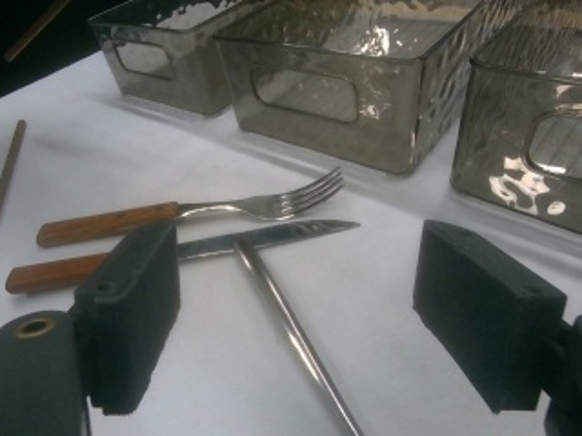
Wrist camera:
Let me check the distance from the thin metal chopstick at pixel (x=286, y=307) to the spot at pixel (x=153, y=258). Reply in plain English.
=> In the real scene, the thin metal chopstick at pixel (x=286, y=307) and the spot at pixel (x=153, y=258) are separated by 12.5 centimeters, point to point.
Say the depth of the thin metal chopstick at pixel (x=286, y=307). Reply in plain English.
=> From the lens, the thin metal chopstick at pixel (x=286, y=307) is about 19.6 centimeters away.
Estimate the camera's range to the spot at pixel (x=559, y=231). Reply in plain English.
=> The scene depth at the spot at pixel (x=559, y=231) is 21.0 centimeters.
